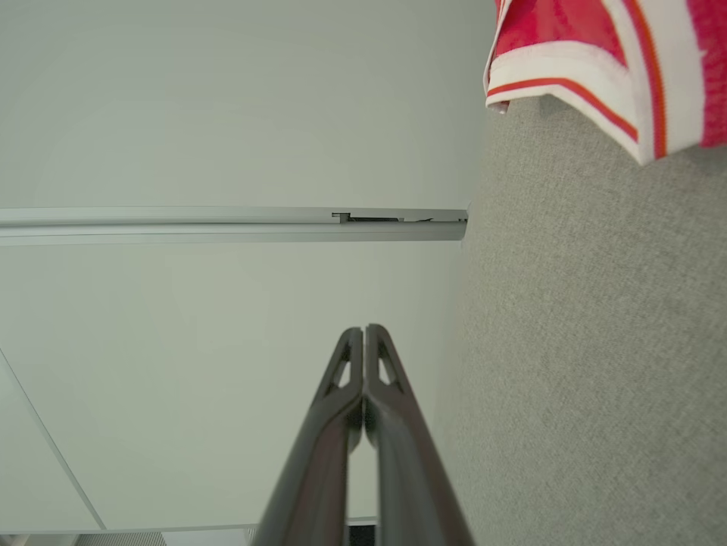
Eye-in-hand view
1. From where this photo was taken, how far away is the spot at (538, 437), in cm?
About 25.4 cm.
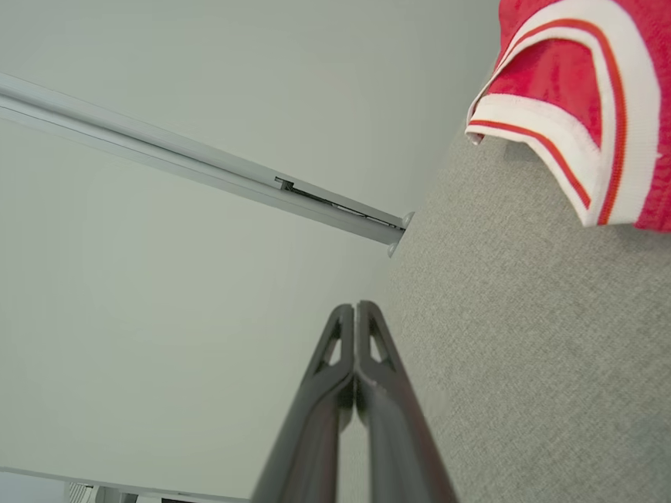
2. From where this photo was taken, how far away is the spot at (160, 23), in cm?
About 57.8 cm.
